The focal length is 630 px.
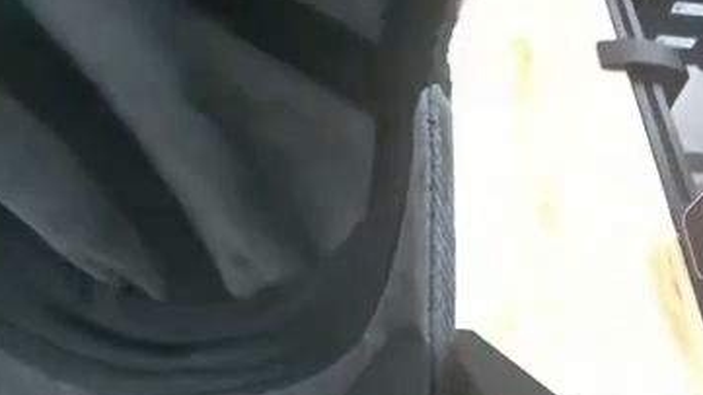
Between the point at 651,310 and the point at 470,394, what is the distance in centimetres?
26.3

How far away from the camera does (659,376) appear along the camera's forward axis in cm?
28.2

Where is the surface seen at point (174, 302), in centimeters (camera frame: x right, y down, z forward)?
(-4.6, 2.8, 16.5)

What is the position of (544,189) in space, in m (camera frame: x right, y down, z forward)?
(0.109, -0.004, 0.353)

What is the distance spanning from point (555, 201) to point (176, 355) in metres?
0.251

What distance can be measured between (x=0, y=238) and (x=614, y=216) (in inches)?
11.66

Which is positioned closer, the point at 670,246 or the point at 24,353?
the point at 24,353

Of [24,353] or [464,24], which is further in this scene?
[464,24]

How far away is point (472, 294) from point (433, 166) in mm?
213

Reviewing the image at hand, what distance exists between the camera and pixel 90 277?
6.50 inches

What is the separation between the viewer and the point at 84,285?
0.538 ft

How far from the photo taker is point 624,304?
30.7 centimetres

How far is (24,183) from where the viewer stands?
0.540 feet

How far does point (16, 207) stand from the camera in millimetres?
163

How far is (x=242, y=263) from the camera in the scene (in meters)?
0.165

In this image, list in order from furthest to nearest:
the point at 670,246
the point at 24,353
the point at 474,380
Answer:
the point at 670,246 > the point at 24,353 > the point at 474,380

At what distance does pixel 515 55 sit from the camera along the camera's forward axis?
1.407 ft

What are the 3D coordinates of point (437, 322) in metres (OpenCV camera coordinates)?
(0.014, 0.020, 0.098)

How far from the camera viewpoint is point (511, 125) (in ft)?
1.263

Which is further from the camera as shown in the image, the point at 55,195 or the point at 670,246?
the point at 670,246

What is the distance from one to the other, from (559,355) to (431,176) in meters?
0.216

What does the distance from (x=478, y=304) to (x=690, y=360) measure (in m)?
0.105

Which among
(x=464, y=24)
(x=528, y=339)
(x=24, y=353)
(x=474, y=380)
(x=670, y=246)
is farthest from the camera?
(x=464, y=24)
